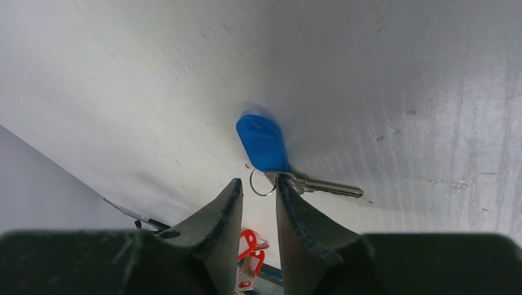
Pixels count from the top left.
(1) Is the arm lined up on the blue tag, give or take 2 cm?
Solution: no
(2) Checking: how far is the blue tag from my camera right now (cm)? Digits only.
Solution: 12.2
